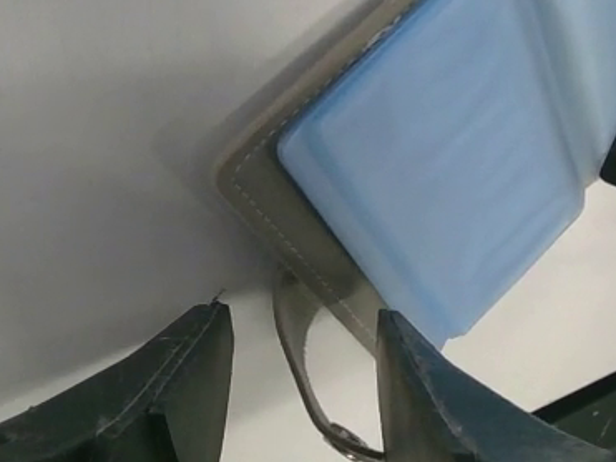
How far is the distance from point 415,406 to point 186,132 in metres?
0.07

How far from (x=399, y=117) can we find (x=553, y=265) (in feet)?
0.38

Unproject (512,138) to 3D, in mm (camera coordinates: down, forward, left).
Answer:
(-23, 158, -50)

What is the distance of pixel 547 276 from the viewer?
225mm

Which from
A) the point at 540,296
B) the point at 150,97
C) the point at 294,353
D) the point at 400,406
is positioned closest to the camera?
the point at 400,406

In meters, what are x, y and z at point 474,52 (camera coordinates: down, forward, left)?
(-0.038, 0.139, -0.035)

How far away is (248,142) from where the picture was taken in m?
0.13

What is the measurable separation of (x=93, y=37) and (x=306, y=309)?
0.09m

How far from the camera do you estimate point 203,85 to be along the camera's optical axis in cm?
12.6

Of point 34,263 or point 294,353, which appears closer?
point 34,263

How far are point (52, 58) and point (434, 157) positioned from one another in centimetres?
8.1

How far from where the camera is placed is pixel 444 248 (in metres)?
0.16

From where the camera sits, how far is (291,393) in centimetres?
18.8

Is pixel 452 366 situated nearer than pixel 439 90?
Yes

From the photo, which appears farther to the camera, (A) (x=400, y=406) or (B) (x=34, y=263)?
(B) (x=34, y=263)

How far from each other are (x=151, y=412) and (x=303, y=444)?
129mm

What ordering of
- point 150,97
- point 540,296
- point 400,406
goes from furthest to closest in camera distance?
point 540,296 > point 150,97 > point 400,406

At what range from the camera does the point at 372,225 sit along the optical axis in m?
0.15

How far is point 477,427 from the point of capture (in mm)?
78

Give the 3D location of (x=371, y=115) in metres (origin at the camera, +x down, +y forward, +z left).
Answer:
(-0.023, 0.131, -0.013)

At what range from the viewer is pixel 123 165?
12.7 cm

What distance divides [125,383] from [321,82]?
2.78 inches

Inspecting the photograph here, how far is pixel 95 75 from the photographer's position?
0.378ft
